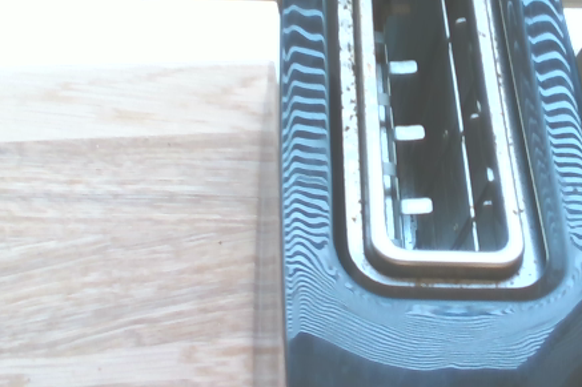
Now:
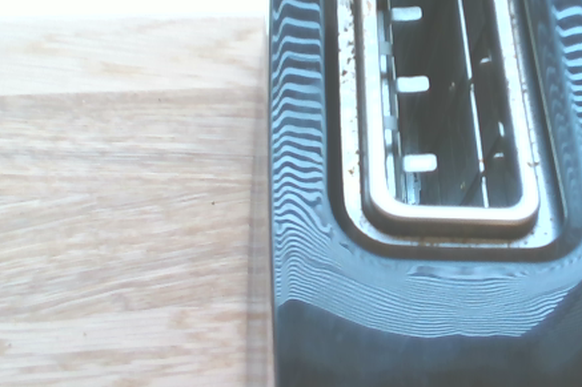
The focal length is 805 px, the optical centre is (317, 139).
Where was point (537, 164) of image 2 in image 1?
[522, 211]
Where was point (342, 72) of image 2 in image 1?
[346, 128]
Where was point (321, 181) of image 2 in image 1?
[327, 226]
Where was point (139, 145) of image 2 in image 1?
[150, 187]
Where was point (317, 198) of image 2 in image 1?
[323, 242]
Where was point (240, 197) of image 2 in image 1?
[246, 237]
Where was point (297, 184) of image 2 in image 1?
[306, 229]
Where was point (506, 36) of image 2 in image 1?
[493, 94]
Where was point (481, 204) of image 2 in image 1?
[472, 247]
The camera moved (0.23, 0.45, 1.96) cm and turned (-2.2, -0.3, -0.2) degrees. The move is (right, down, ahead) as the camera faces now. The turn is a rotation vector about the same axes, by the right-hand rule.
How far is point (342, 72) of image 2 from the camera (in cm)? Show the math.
Match in image 1: (346, 128)
Lens distortion: small
Without the rotation = (346, 128) rotated by (2.2, 0.3, 0.2) degrees = (350, 97)
Parallax in y = 97 - 72 = 25 px
Pixels from centre = 97 - 139 = -42 px
Depth = (focal length · move down - pixels from centre · move ahead) / parallax = (805 · 0.45 - (-42) · 1.96) / 25 = (362.25 - (-82.32)) / 25 = 444.57 / 25 = 17.8 cm
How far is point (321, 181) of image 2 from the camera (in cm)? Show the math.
Match in image 1: (327, 226)
Lens distortion: small
Without the rotation = (327, 226) rotated by (2.2, 0.3, 0.2) degrees = (331, 195)
Parallax in y = 195 - 181 = 14 px
Pixels from centre = 195 - 139 = 56 px
Depth = (focal length · move down - pixels from centre · move ahead) / parallax = (805 · 0.45 - 56 · 1.96) / 14 = (362.25 - 109.76) / 14 = 252.49 / 14 = 18.0 cm
